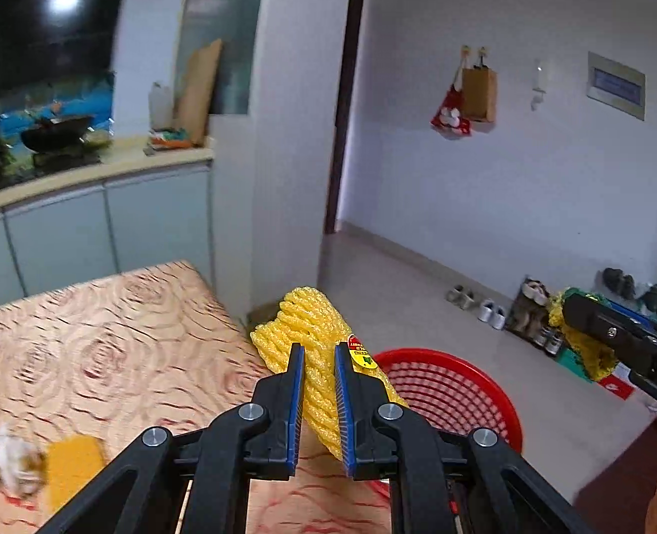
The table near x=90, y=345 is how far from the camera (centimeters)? About 26.7 cm
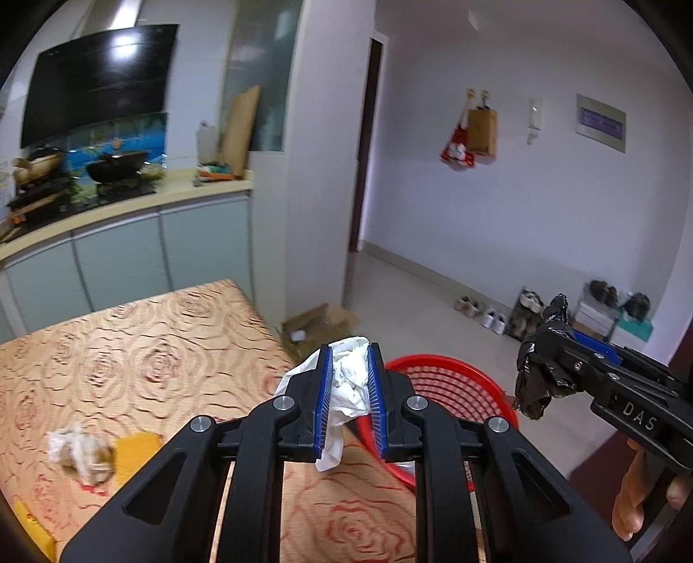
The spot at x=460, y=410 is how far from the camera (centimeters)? About 35.2 cm
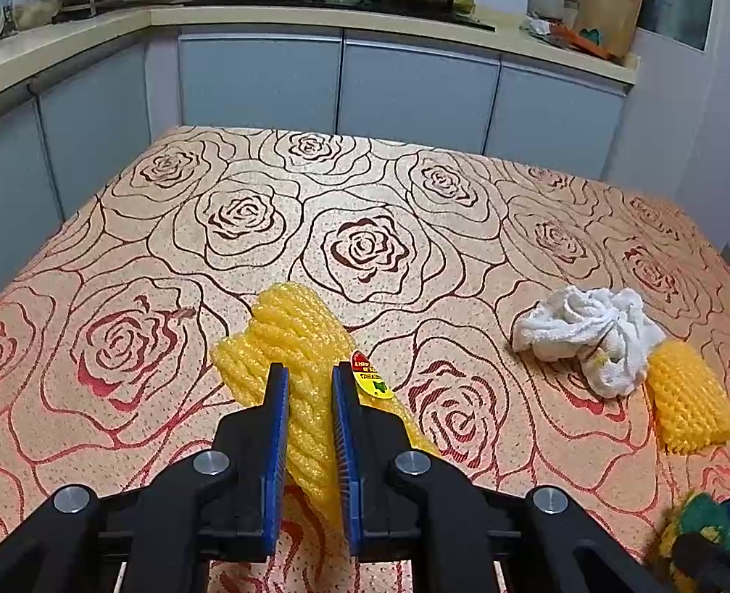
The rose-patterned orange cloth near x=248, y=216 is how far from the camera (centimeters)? About 32.6 cm
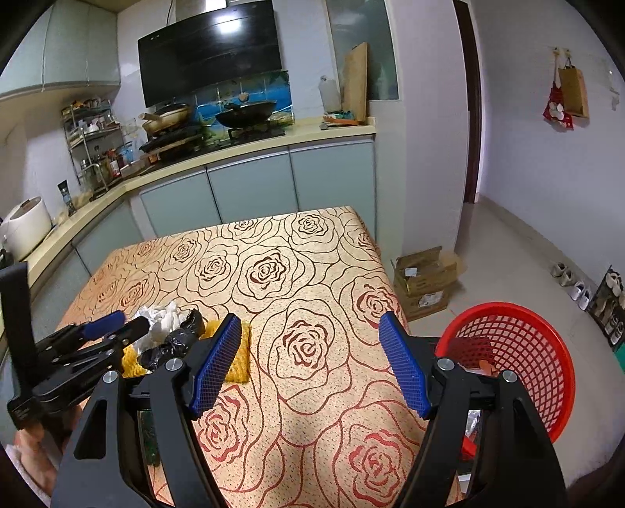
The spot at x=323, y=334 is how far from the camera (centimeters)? About 24.9 cm
